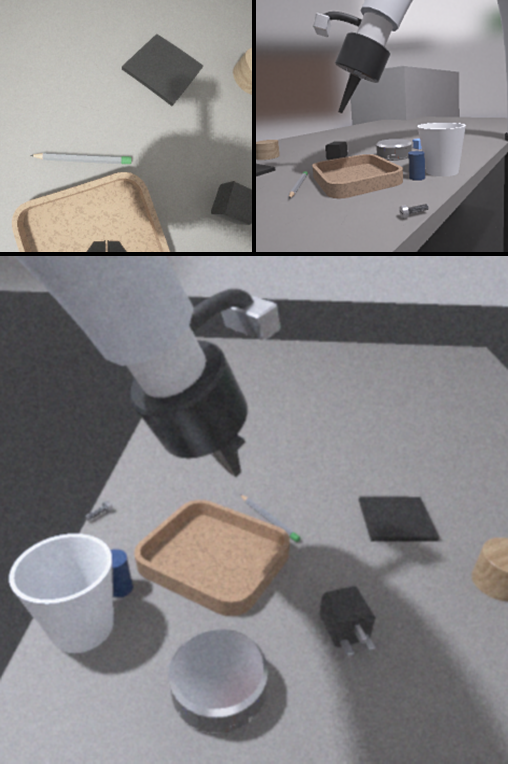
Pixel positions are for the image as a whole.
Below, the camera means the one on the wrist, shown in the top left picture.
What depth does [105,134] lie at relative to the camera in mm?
270

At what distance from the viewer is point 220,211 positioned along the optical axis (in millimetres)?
224

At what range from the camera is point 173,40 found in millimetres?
333

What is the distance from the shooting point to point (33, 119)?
0.27m

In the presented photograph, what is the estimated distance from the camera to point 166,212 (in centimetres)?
24.4

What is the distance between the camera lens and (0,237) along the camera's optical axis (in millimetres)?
215

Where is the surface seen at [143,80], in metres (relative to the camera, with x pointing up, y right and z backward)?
(0.059, 0.023, -0.292)

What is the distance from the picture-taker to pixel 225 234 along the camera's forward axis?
0.24 metres

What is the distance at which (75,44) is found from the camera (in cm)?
31.4

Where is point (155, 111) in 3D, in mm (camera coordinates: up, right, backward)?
(18, 37, -287)
